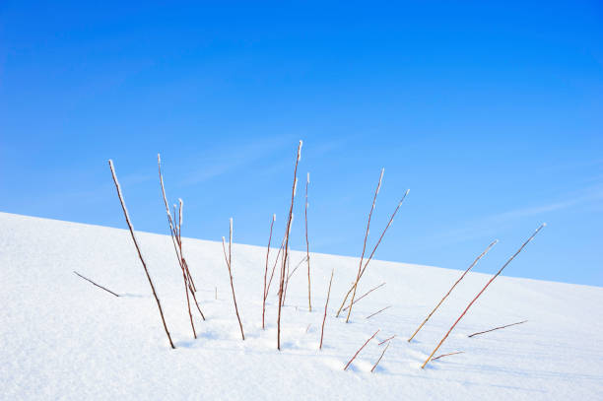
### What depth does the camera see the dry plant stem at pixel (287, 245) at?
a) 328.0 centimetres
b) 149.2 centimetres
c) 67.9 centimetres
b

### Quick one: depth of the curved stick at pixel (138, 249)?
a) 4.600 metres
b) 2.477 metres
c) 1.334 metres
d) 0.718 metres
c

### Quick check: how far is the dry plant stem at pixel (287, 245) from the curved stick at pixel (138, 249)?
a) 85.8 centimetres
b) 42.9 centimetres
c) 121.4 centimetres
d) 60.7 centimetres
b

